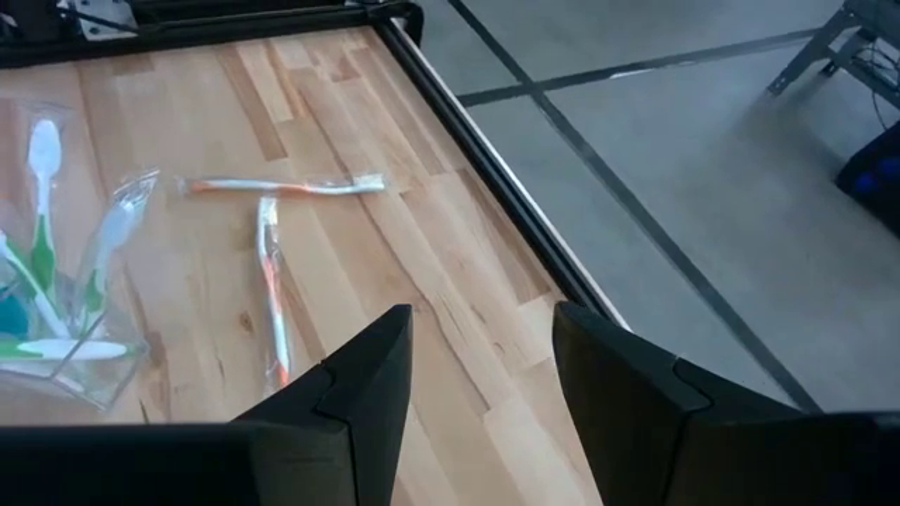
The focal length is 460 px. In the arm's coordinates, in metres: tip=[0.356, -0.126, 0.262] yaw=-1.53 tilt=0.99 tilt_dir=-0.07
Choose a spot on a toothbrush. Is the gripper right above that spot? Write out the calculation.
Toothbrush: pixel (45, 146)
Spot straight below the gripper: (400, 494)
Offset right in the picture: about -0.218 m
Offset up in the picture: about 0.145 m
Picture right, in the arm's axes = (cos(yaw), sin(yaw)) = (cos(-1.53), sin(-1.53)) = (0.041, -0.999)
Picture up, in the arm's axes = (-sin(yaw), cos(yaw)) = (0.999, 0.041)
Move = offset right * picture right + offset up * picture up = -0.218 * (0.041, -0.999) + 0.145 * (0.999, 0.041) = (0.136, 0.224) m
New position = tip + move = (0.356, -0.126) + (0.136, 0.224) = (0.492, 0.098) m
Length of the move = sqrt(0.136^2 + 0.224^2) = 0.262 m
Lined up (within 0.02 m)? 0.262 >= 0.02, so no
